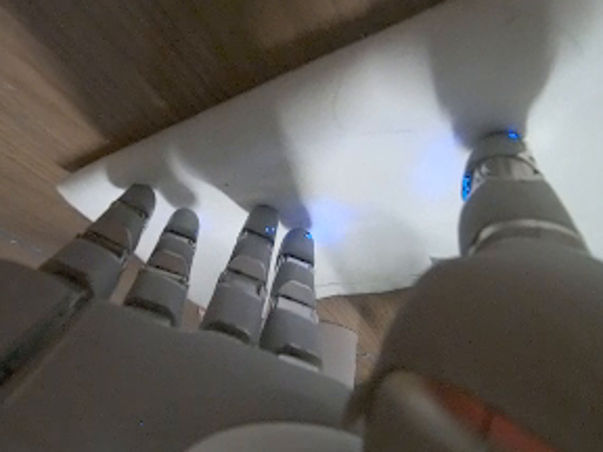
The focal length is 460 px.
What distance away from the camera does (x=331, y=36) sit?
12.2 cm

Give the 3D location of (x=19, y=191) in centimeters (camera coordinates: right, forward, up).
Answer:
(-15.5, 23.9, 1.8)

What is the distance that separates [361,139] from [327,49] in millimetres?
27

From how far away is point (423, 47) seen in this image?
0.371ft

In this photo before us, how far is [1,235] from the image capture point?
317 mm

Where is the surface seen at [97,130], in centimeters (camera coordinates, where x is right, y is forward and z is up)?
(-8.1, 17.5, 3.5)

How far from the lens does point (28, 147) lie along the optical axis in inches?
7.67

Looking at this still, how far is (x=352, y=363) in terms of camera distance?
0.412 m

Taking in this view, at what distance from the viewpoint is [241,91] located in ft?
0.476

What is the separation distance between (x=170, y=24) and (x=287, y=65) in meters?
0.034

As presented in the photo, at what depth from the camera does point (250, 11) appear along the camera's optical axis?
11.7cm

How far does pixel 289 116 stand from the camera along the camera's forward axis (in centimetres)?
13.6

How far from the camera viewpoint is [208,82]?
0.144 metres

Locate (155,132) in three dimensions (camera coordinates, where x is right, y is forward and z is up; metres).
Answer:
(-0.056, 0.172, 0.033)
